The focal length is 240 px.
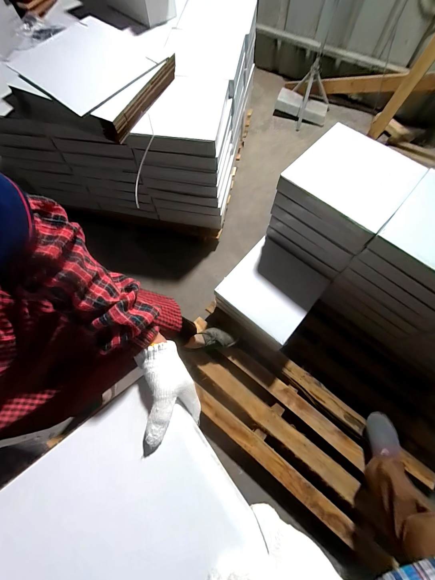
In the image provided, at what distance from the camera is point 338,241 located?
0.754 meters

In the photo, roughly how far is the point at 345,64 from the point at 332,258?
1.339m

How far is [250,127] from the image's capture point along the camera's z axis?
1.496 meters

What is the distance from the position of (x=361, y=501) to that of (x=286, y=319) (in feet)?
2.170

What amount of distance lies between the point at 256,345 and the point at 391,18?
1697mm

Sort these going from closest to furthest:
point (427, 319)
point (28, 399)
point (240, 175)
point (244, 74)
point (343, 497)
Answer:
1. point (28, 399)
2. point (427, 319)
3. point (343, 497)
4. point (244, 74)
5. point (240, 175)

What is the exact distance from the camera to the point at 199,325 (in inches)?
40.48

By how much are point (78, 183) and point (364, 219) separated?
117.8cm

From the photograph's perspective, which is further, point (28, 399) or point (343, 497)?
point (343, 497)

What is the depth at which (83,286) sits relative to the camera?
276mm

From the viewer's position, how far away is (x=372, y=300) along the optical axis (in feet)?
2.753

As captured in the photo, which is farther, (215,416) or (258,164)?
(258,164)

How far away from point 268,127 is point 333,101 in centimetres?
47.2

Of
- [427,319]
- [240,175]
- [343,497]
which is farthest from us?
[240,175]

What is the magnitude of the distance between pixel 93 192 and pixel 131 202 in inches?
6.97

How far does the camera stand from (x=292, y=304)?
2.927 feet

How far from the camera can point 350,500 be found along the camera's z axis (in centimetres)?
80.9

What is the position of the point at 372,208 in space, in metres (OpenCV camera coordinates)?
(0.496, -0.261, 0.774)

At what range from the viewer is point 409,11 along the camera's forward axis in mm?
1142

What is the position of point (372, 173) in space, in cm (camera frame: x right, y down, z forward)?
(48.7, -36.7, 76.1)

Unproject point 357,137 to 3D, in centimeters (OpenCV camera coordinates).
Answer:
(43.0, -46.8, 74.6)

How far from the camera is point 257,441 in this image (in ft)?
2.897

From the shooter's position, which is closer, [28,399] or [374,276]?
[28,399]
